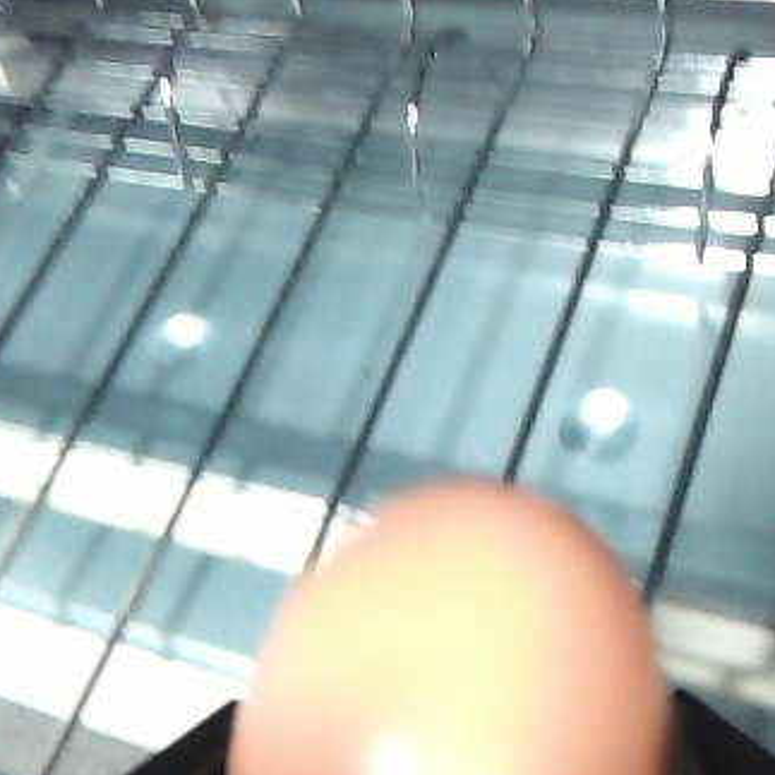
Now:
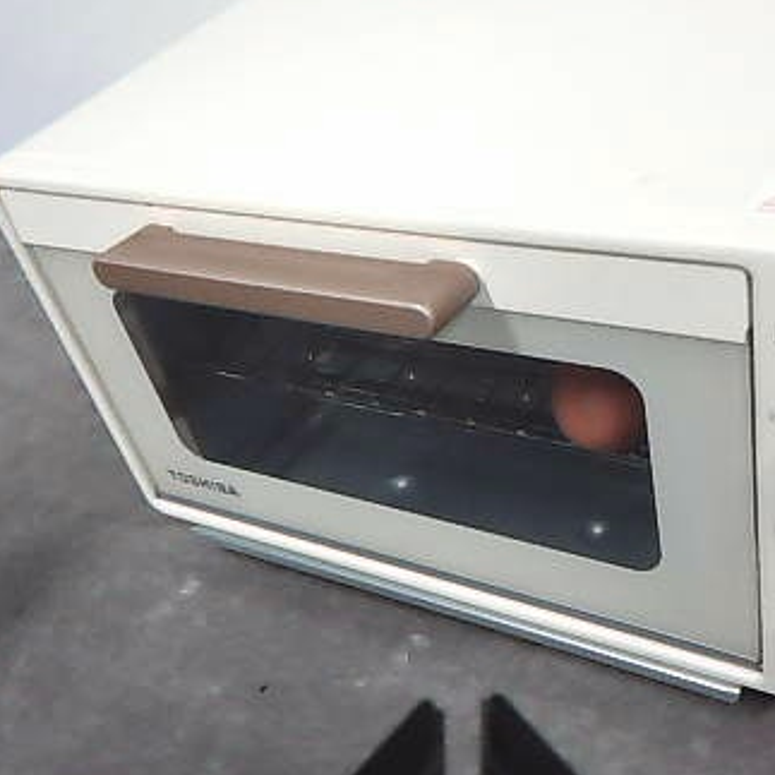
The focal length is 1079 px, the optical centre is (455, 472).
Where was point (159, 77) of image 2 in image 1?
out of view
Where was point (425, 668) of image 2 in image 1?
hidden
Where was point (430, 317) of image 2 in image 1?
out of view
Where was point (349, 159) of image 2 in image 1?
out of view
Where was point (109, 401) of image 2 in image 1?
out of view
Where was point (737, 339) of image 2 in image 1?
out of view
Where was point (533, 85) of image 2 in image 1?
out of view
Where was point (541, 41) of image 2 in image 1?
out of view
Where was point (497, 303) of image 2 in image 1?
out of view
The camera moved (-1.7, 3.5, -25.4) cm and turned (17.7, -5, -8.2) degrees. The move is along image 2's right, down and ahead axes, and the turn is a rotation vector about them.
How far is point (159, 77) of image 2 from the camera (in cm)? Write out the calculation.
In image 1: out of view, so can't triangulate
Depth: about 43.8 cm
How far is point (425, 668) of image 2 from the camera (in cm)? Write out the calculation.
In image 1: hidden, so can't triangulate
Depth: about 44.8 cm
